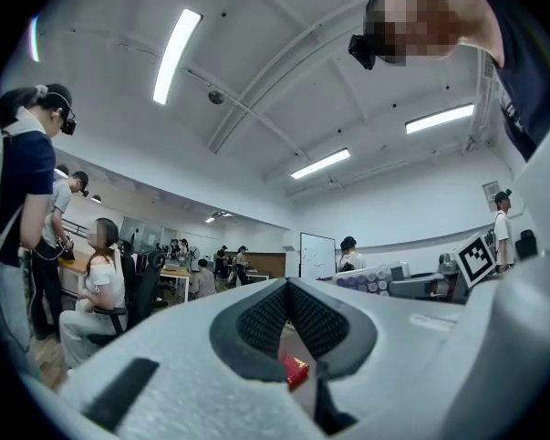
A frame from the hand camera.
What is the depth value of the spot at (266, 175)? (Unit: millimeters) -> Roughly 3705 mm.
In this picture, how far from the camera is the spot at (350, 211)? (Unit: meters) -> It's 3.021 m away.
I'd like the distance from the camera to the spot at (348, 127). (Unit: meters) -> It's roughly 1.971 m from the lens.
